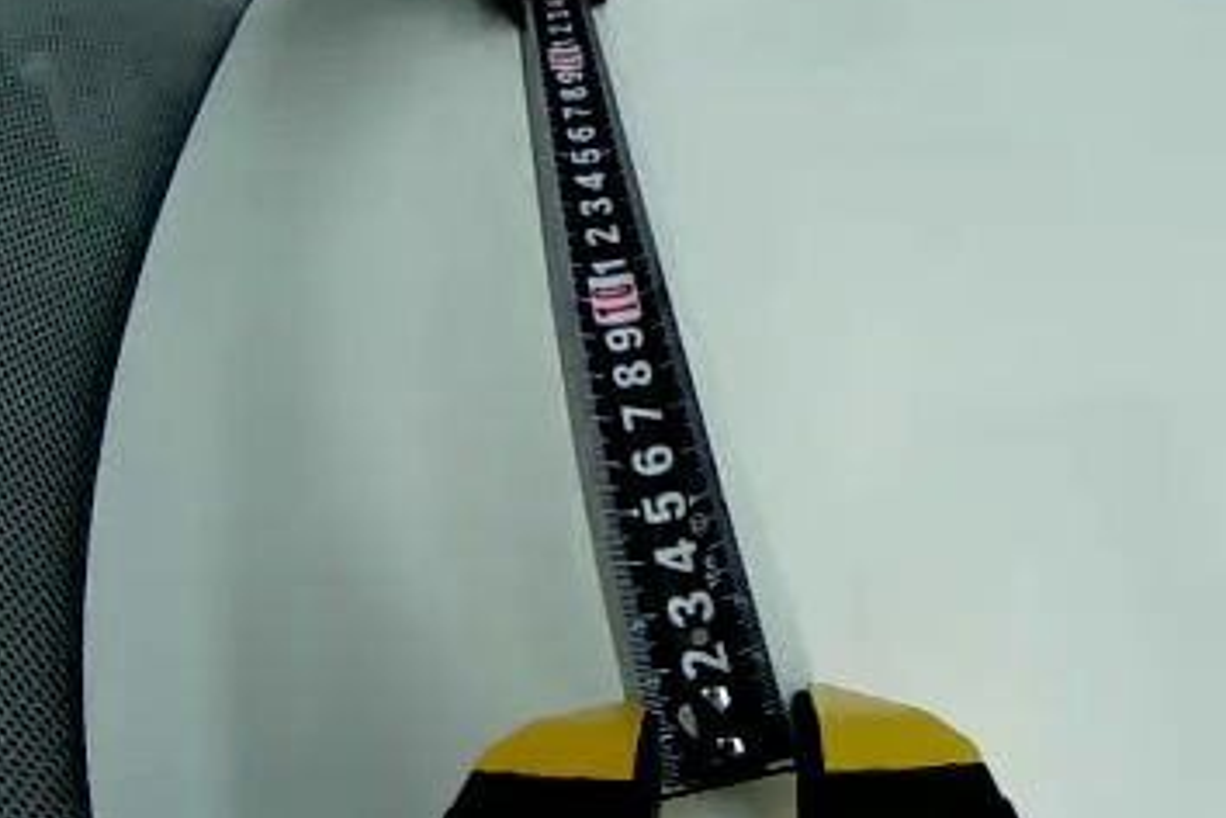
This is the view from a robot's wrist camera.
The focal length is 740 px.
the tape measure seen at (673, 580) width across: 0.024m
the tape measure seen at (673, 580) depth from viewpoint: 0.128m
